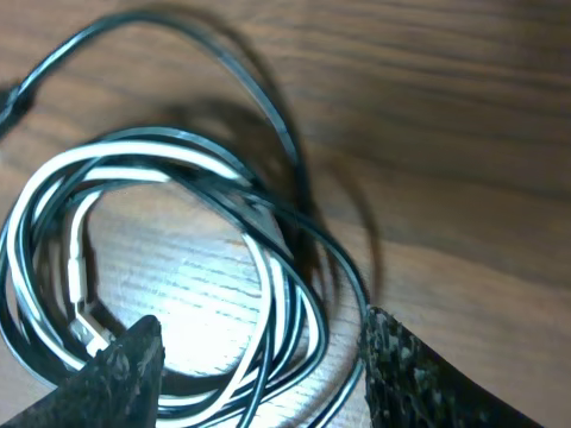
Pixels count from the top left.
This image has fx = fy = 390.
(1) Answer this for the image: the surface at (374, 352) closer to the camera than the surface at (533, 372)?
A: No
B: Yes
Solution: B
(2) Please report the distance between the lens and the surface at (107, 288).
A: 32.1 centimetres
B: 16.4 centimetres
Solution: B
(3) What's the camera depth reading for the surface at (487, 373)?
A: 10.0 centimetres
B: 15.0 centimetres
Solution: B
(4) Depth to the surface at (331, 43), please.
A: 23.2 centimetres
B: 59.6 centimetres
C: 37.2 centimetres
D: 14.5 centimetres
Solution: D
